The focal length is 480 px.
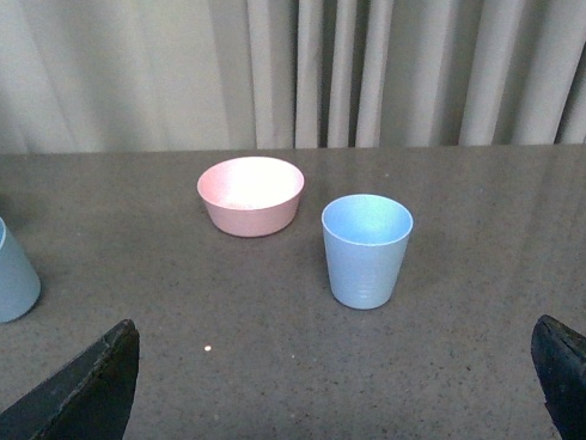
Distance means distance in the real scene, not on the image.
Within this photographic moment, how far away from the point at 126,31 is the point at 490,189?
20.38 inches

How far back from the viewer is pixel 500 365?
14.70 inches

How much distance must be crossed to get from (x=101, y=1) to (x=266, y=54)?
21.9 cm

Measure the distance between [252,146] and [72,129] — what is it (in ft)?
0.884

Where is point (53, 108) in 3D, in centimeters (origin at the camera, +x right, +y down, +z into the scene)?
(-34.8, -16.3, 69.0)

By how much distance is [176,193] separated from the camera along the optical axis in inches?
24.17

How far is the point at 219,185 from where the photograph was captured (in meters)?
0.574

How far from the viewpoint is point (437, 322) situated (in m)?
0.413

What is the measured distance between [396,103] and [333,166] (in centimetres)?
13.5

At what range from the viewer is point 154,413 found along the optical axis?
1.127ft

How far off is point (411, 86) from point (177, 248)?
0.402m

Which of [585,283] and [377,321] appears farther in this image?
[585,283]

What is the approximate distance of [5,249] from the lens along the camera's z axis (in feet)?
1.324

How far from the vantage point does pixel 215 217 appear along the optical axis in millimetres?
525

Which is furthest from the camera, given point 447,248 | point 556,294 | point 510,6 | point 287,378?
point 510,6

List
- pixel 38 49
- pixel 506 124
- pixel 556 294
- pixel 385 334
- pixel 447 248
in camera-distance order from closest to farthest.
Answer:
1. pixel 385 334
2. pixel 556 294
3. pixel 447 248
4. pixel 38 49
5. pixel 506 124

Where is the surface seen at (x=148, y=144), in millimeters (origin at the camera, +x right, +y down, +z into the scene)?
(-219, -116, 726)

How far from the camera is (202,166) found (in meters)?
0.675

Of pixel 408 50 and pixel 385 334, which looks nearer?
pixel 385 334

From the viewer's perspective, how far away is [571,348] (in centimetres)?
8.6

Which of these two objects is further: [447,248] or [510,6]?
[510,6]

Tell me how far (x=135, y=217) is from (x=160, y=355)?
0.228 metres

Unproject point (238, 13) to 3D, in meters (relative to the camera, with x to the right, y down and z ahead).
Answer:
(-0.069, -0.262, 0.604)
